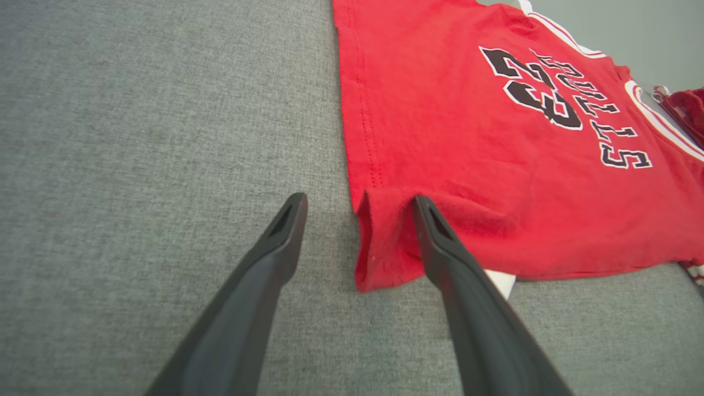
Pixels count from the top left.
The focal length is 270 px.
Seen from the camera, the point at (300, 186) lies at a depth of 11.6 cm.
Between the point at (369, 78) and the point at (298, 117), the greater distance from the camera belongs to the point at (369, 78).
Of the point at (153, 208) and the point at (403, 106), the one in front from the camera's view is the point at (153, 208).
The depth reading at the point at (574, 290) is 13.8 cm.
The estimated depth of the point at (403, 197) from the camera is 10.9 cm.
